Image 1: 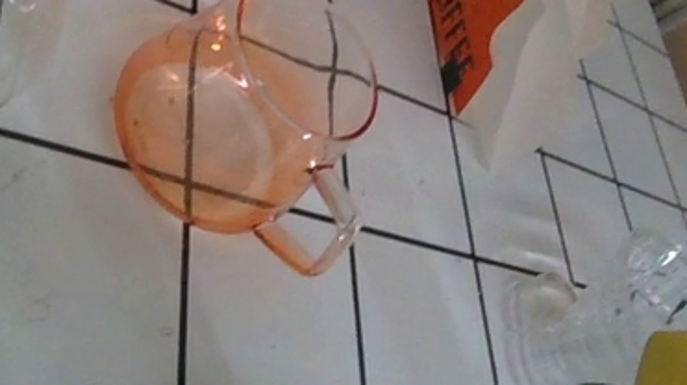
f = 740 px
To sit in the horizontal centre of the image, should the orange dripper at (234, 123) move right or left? Right.
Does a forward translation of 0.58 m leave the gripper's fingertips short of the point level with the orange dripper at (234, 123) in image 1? Nope.
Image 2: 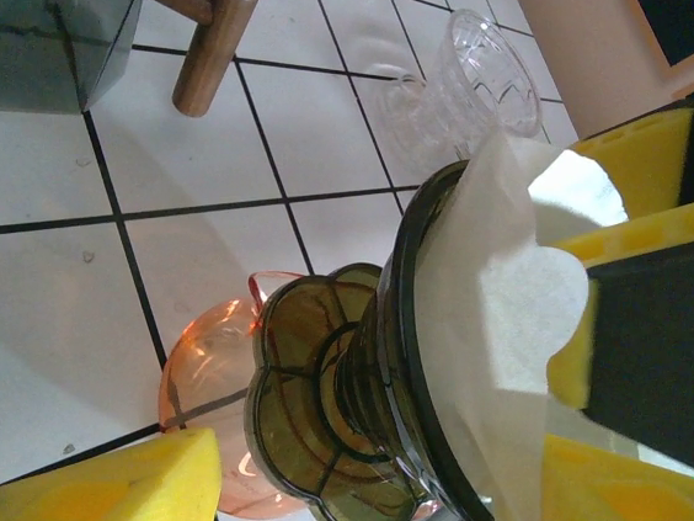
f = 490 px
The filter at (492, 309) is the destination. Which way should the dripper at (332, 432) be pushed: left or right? Right.
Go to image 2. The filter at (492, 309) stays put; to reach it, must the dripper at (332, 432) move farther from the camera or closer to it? Closer.
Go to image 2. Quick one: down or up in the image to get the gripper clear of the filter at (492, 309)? Down.
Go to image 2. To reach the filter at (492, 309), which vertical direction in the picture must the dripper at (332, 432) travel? Up.
